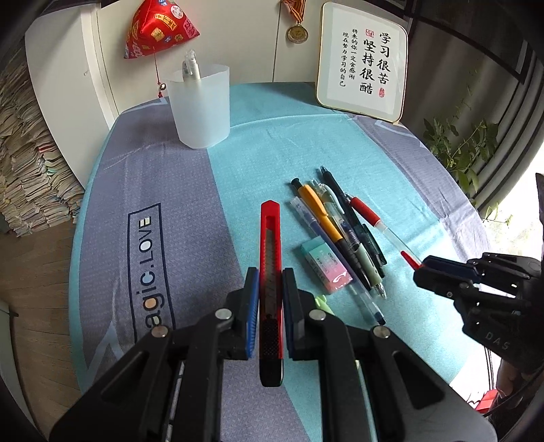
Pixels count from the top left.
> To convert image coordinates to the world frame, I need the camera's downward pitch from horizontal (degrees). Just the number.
56
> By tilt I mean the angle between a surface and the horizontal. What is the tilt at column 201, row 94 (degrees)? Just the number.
86
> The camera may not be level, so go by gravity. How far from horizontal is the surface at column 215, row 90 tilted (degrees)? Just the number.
87
